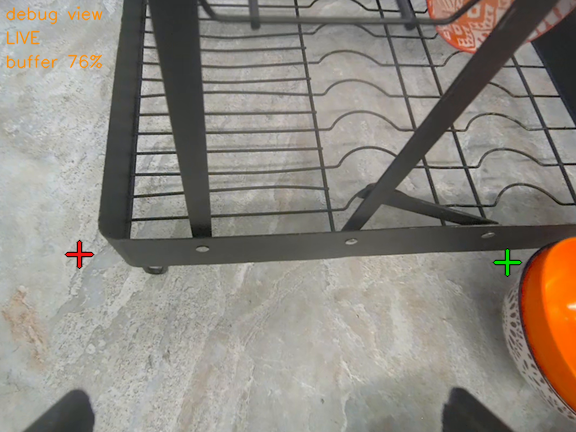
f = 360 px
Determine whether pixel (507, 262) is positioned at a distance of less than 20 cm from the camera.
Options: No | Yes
No
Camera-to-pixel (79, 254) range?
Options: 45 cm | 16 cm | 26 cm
26 cm
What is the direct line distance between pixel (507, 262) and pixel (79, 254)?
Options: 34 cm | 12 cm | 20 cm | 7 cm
34 cm
